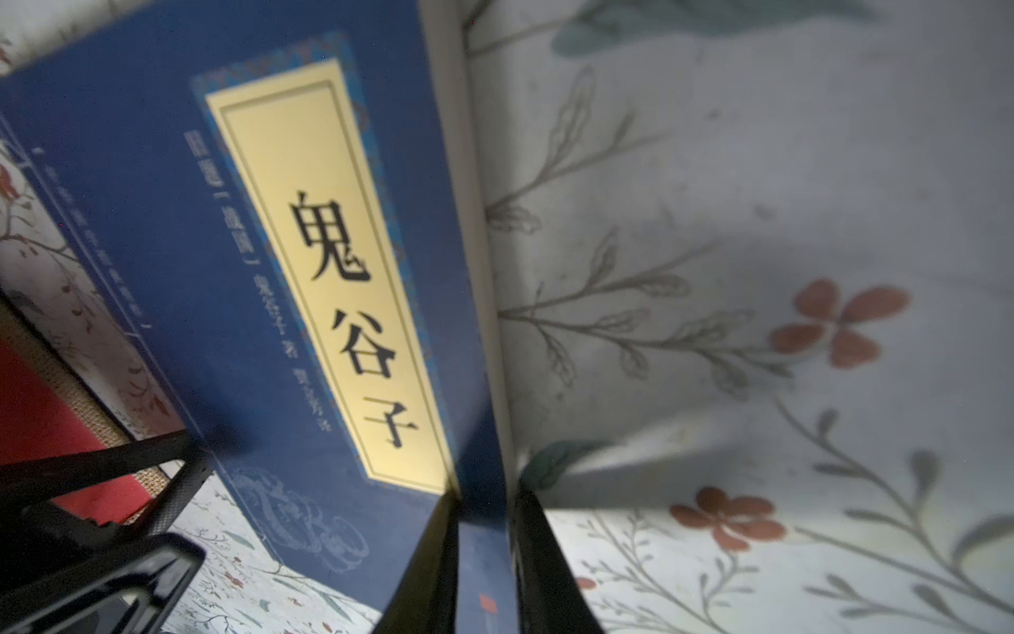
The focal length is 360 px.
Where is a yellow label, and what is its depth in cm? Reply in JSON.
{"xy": [329, 274], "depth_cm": 7.3}
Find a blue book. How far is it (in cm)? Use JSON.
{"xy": [164, 218], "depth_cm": 8.5}
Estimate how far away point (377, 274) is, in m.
0.069
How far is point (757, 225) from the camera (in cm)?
5.2
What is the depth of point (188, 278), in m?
0.092
